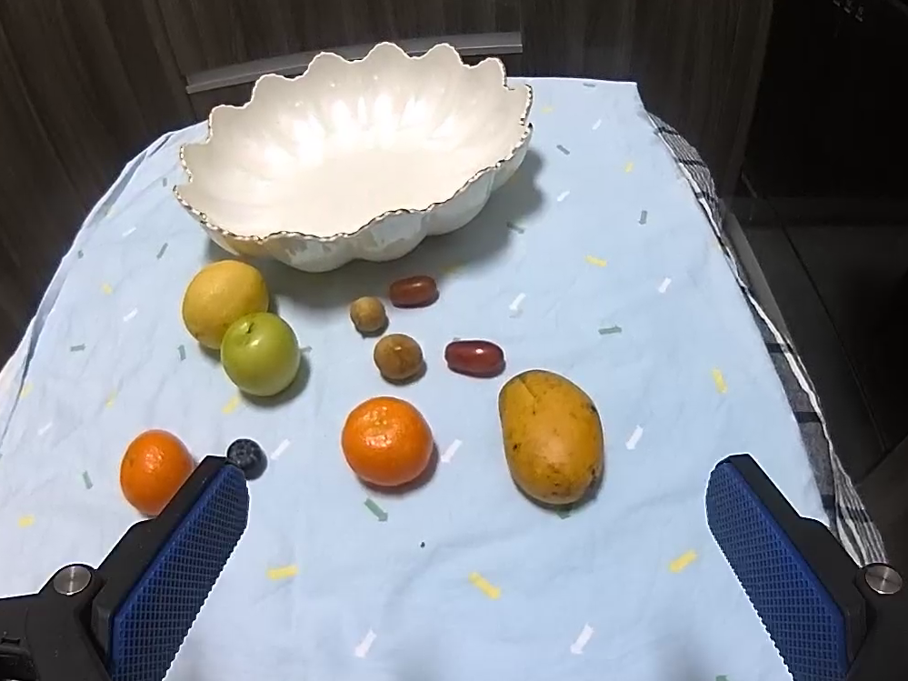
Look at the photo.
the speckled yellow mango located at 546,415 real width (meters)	0.047
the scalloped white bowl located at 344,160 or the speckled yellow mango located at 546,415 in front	speckled yellow mango
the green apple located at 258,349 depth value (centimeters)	29.5
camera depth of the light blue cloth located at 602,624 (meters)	0.215
